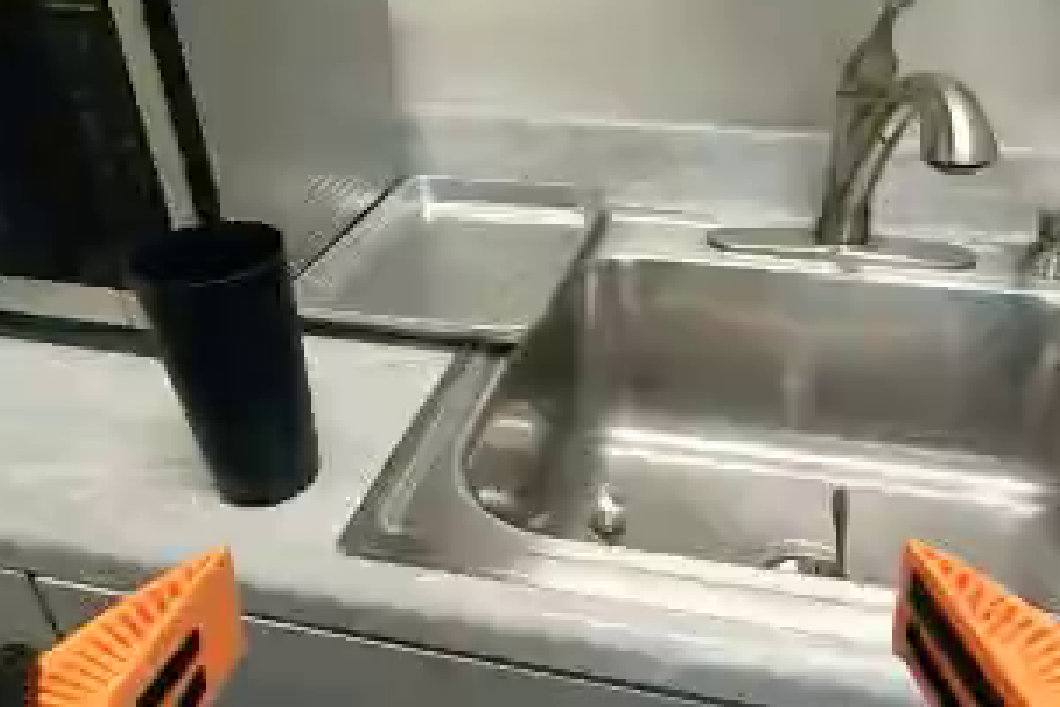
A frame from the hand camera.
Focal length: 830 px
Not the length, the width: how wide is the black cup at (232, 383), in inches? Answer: 3.1 inches or so.
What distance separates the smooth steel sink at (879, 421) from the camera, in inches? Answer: That's 34.2 inches.
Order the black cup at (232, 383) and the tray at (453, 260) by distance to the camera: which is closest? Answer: the black cup
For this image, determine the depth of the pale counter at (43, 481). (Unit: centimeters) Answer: Close to 56.9 centimeters.
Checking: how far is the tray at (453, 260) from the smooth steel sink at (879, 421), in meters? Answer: 0.470 meters
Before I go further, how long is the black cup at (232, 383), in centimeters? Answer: Around 17.9 centimeters, longest side.
